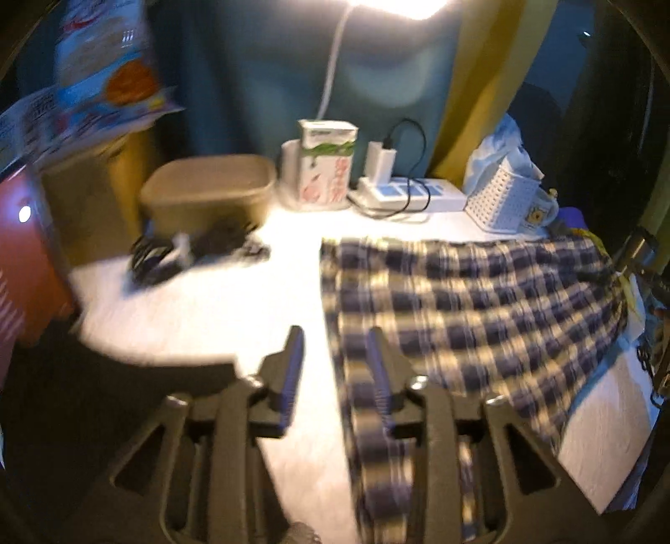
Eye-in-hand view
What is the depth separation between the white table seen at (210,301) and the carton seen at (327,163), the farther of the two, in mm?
64 mm

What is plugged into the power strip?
a white charger

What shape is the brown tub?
rectangular with rounded corners

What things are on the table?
checkered cloth, tub, carton, power strip, cables, white basket

